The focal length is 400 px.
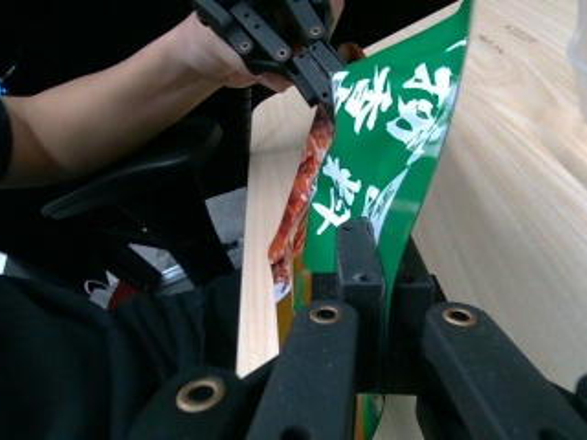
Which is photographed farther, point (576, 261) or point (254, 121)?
point (254, 121)

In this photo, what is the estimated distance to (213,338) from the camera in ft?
1.131

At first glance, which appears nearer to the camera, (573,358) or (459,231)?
(573,358)

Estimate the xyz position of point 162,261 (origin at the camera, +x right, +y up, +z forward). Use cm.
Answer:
(-51.3, -16.3, 162.7)

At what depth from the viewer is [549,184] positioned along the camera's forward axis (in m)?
0.223

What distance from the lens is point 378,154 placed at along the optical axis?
0.109m

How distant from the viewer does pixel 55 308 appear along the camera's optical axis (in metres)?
0.338

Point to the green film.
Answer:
(391,118)

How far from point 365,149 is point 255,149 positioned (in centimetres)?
32.8

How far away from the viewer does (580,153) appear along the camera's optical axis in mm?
226

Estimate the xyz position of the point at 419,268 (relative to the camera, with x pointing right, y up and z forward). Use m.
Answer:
(0.027, -0.010, 0.082)

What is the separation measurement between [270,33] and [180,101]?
0.193 metres

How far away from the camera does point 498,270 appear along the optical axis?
7.99 inches

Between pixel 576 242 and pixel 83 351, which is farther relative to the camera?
pixel 83 351

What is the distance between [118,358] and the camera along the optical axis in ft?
0.990

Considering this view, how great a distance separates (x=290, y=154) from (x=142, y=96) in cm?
14.6

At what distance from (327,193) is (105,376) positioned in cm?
23.6

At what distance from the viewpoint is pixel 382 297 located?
76 millimetres
